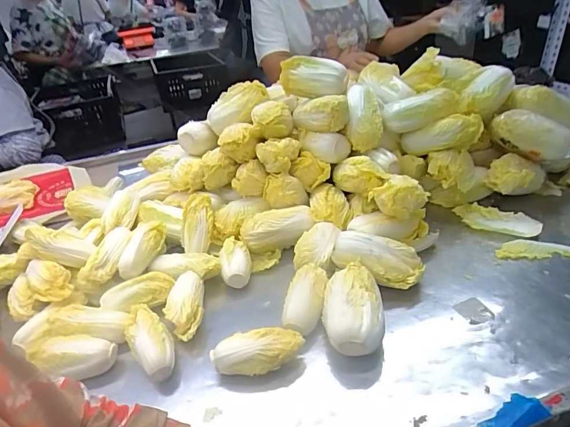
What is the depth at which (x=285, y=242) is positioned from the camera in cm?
72.5

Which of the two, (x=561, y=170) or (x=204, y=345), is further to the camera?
(x=561, y=170)

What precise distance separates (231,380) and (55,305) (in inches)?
11.77

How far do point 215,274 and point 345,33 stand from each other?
0.875 m

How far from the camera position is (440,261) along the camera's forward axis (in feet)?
2.251

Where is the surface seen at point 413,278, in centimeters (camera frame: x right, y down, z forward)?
(19.2, 9.7, 60.7)

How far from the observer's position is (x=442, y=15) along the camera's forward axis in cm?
115.9

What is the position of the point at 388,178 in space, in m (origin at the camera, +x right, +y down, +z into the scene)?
(0.177, -0.060, 0.691)

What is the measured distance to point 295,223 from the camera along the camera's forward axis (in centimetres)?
71.8

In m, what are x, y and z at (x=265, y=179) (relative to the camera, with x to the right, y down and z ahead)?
(-0.037, -0.065, 0.759)

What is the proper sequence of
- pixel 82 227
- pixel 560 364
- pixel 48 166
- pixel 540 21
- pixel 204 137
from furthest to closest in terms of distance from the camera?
pixel 540 21 → pixel 48 166 → pixel 204 137 → pixel 82 227 → pixel 560 364

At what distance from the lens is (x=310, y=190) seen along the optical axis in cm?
78.3

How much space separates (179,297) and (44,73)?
6.885 ft

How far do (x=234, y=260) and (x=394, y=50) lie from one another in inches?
37.26

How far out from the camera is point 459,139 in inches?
28.87

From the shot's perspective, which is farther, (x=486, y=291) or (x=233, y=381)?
(x=486, y=291)

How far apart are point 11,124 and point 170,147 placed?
1.924 ft

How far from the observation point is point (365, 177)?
690mm

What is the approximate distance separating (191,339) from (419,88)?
2.055 feet

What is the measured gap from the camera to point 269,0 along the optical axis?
3.779 ft

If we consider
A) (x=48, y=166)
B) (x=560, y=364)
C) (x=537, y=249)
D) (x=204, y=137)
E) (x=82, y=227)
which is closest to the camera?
(x=560, y=364)

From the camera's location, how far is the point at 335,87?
0.775m

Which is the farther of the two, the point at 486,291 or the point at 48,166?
the point at 48,166
